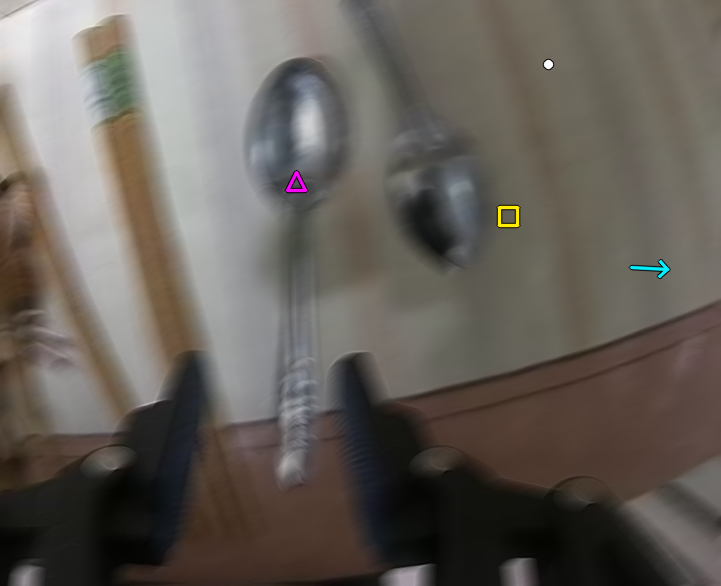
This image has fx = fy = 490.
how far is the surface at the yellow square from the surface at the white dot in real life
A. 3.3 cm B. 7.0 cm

B.

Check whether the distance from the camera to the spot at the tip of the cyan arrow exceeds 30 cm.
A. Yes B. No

B.

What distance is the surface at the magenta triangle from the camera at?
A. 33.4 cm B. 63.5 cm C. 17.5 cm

C.

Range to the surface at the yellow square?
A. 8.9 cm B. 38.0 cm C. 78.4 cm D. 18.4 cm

D.

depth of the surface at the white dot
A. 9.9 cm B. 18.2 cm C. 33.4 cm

B.

